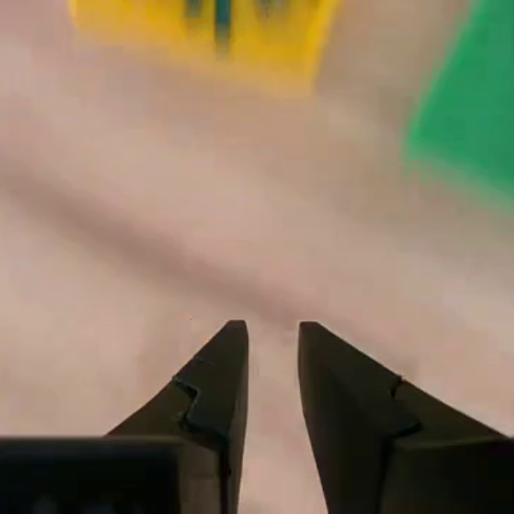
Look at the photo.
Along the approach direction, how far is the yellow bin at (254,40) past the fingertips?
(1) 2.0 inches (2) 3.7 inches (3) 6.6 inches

(3) 6.6 inches

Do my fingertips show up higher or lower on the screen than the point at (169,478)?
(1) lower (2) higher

(2) higher

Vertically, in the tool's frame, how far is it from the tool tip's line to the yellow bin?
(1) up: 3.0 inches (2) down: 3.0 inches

(1) up: 3.0 inches

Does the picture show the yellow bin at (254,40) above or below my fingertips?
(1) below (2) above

(2) above

